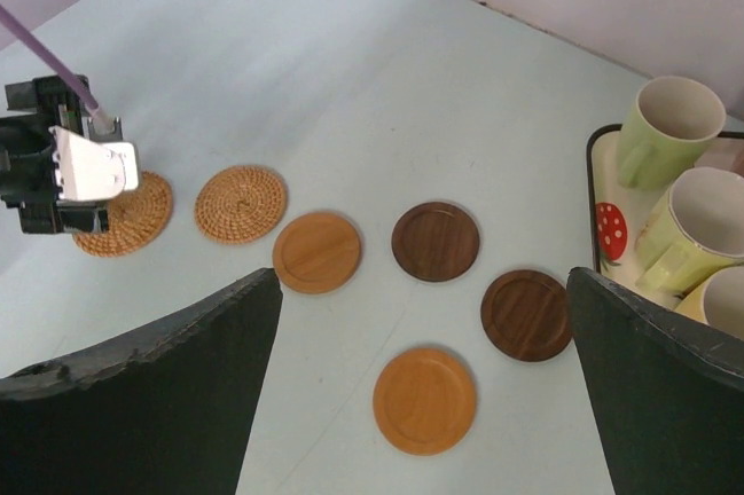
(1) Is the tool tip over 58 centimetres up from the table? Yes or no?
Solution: No.
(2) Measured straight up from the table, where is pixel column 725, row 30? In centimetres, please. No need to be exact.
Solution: Its height is 8 centimetres.
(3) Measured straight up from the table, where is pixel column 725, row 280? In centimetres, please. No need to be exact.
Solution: It's 9 centimetres up.
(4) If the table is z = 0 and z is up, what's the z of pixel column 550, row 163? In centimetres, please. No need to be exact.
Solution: It's 0 centimetres up.
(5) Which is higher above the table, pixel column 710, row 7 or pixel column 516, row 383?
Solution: It's pixel column 710, row 7.
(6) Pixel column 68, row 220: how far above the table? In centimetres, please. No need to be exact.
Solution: It's 8 centimetres up.
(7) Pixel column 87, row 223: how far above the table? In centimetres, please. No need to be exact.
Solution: It's 8 centimetres up.
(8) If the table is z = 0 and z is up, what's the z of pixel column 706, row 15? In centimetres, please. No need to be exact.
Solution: Its height is 9 centimetres.
